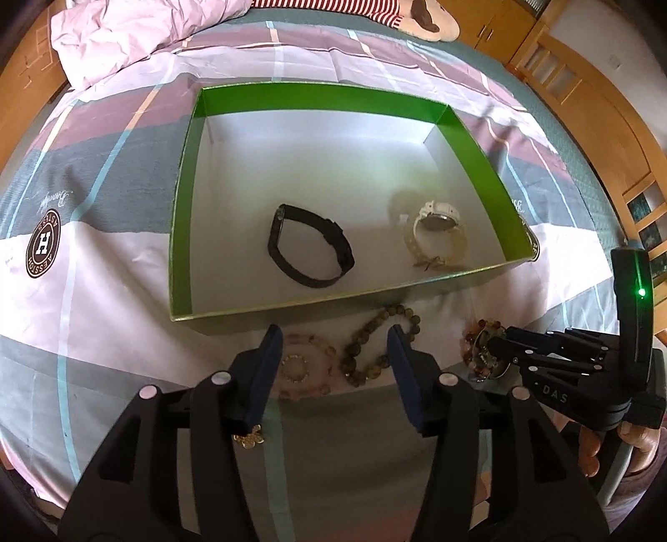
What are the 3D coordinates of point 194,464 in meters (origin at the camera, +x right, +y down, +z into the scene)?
(-0.033, 0.047, 0.040)

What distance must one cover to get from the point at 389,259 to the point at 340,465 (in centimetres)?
18.2

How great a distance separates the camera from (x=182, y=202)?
14.0 centimetres

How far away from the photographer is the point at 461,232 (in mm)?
228

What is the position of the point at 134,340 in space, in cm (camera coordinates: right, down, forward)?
(-15.8, 5.9, 15.1)

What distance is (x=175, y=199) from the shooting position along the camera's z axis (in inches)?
4.99

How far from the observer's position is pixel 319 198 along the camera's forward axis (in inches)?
9.29

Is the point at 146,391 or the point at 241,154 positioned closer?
the point at 146,391

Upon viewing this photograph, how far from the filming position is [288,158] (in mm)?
246

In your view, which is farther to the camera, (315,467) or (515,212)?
(515,212)

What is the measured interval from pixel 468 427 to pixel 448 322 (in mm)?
182

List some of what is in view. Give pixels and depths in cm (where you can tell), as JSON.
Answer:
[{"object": "green box", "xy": [183, 200], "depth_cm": 14.2}, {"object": "brown bead bracelet", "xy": [374, 346]}]

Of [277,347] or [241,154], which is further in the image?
[241,154]

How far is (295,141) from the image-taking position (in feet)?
0.843

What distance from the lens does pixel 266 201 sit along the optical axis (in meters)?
0.222

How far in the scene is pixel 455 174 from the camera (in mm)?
266

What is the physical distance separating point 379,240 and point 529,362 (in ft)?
0.551

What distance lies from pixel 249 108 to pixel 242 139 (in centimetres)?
4.1
